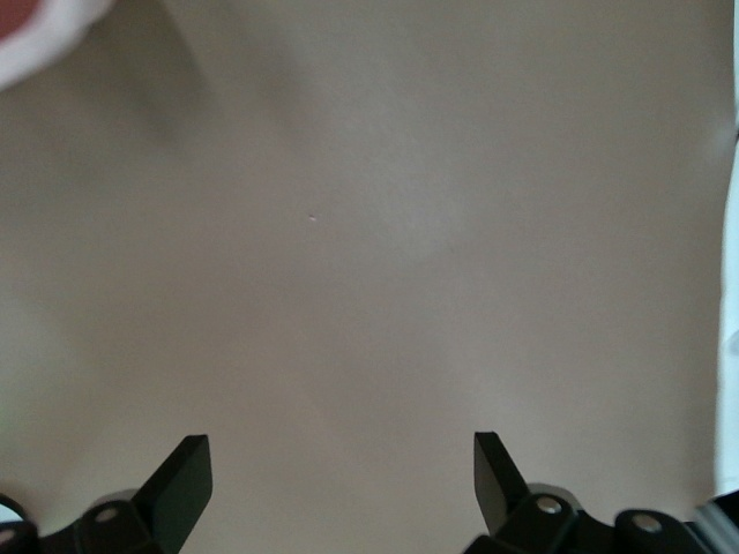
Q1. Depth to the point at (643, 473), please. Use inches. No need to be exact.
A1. 30 in

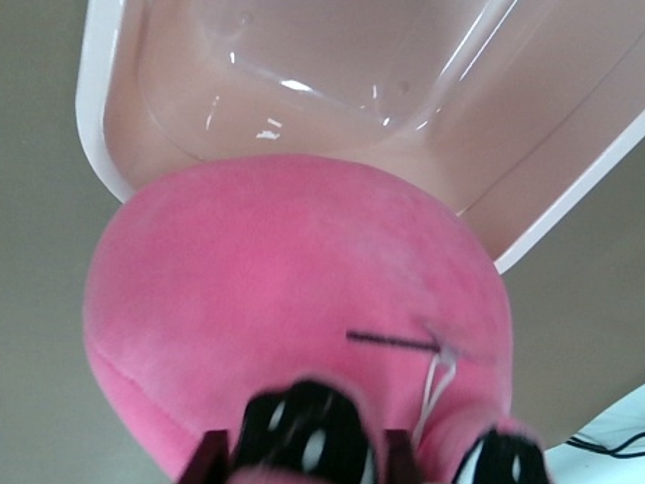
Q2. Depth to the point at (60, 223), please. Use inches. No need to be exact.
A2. 18 in

